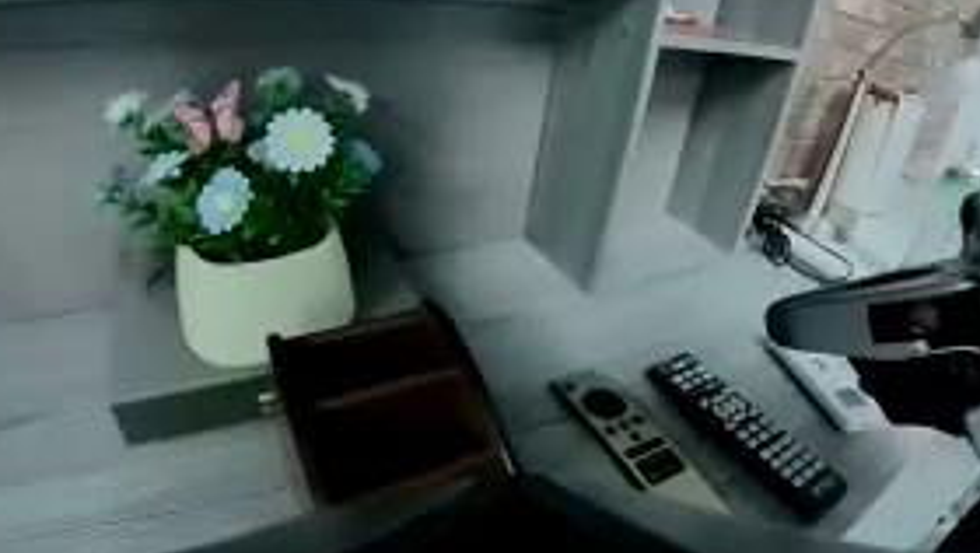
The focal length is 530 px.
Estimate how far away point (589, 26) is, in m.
0.492
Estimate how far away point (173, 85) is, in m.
0.376
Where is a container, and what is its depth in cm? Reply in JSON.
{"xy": [390, 400], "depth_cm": 26.7}
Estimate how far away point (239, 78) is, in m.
0.402
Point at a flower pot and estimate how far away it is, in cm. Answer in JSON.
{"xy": [257, 292], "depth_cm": 31.8}
